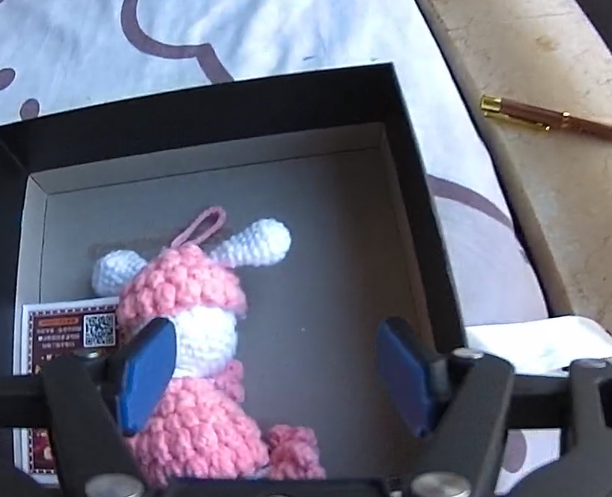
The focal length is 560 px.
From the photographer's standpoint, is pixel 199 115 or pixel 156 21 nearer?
pixel 199 115

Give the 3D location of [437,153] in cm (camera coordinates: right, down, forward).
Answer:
(7.4, -5.3, 30.5)

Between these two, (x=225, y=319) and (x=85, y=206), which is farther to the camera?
(x=85, y=206)

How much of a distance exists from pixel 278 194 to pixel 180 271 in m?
0.084

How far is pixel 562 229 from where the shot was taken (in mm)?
332

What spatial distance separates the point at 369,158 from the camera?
0.940 ft

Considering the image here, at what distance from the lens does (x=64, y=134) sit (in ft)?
0.814

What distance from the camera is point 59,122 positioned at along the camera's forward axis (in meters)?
0.239

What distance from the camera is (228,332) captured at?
223 mm

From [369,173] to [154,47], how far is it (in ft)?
0.544

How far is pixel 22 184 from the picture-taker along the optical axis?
10.31 inches

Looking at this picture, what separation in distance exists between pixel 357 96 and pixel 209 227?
9.6 centimetres

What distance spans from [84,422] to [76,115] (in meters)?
0.203

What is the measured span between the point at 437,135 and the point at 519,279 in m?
0.095

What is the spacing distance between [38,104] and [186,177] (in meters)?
0.124

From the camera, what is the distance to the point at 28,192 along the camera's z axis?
10.64 inches

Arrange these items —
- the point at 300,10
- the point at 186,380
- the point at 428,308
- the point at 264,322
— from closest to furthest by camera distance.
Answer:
the point at 186,380
the point at 428,308
the point at 264,322
the point at 300,10

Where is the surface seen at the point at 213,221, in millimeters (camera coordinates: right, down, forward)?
(-47, -13, 282)

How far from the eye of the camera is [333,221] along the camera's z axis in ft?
0.911

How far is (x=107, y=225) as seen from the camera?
11.16 inches

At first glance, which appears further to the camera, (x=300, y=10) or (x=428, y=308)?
(x=300, y=10)

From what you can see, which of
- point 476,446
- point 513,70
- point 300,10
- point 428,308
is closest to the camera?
point 476,446

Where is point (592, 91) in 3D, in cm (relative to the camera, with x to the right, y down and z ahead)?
(21.6, -11.2, 36.7)
